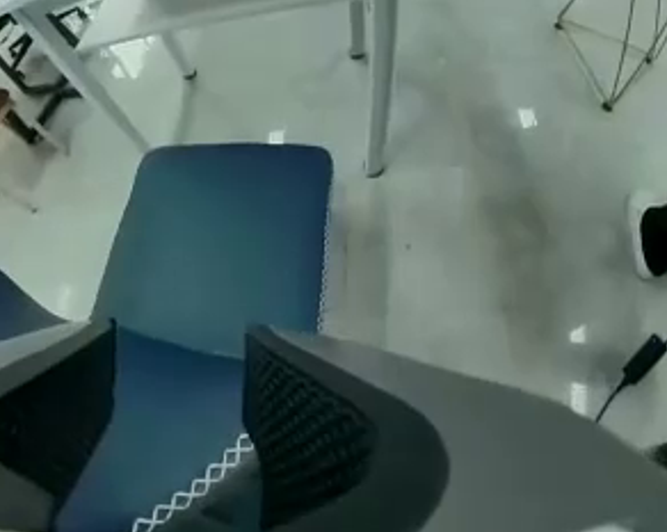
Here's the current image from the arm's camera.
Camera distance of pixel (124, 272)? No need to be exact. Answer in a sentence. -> It's 536 millimeters away.
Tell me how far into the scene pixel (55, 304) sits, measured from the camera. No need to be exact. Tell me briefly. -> About 963 millimeters.
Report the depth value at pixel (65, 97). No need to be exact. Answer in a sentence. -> It's about 1206 millimeters away.
